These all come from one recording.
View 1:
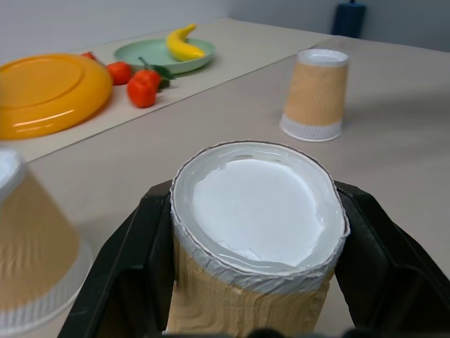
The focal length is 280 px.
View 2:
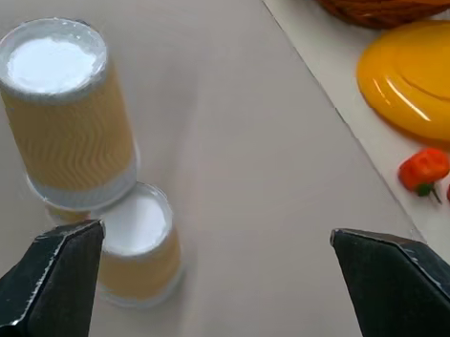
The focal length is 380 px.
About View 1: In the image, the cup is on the right.
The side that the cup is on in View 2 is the left.
